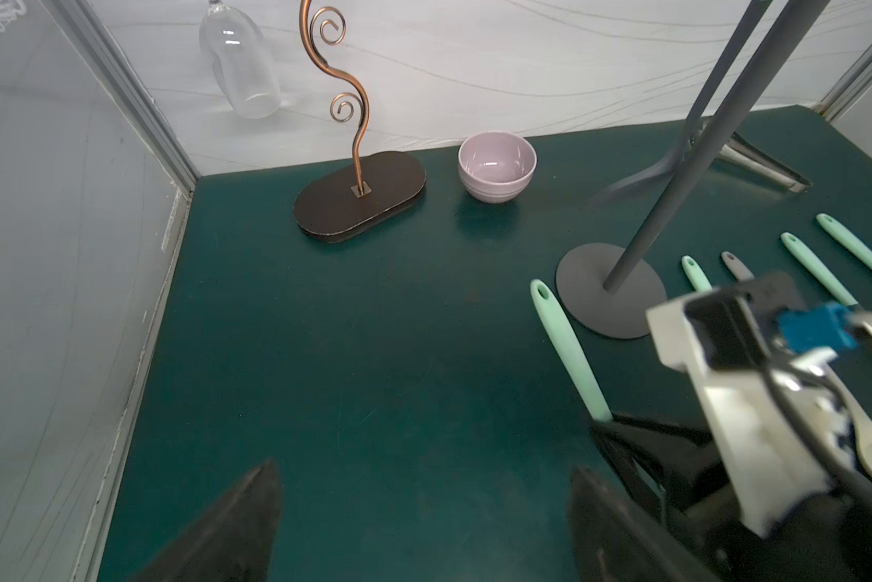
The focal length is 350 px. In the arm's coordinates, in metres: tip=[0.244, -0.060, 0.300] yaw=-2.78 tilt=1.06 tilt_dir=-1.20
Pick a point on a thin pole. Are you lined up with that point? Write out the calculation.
Thin pole: at (801, 21)
Spot straight below the gripper: (430, 526)
Offset right in the picture ~ 0.233 m
Offset up in the picture ~ 0.236 m
Picture right, in the arm's axes = (cos(yaw), sin(yaw)) = (cos(-2.78), sin(-2.78)) = (-0.935, -0.354)
Picture up, in the arm's axes = (-sin(yaw), cos(yaw)) = (0.354, -0.935)
Move = offset right * picture right + offset up * picture up = 0.233 * (-0.935, -0.354) + 0.236 * (0.354, -0.935) = (-0.134, -0.303) m
Goal = tip + move = (0.244, -0.060) + (-0.134, -0.303) = (0.110, -0.363) m
Length of the move = sqrt((-0.134)**2 + (-0.303)**2) = 0.331 m
Lined up (within 0.02 m)? 0.331 >= 0.02, so no
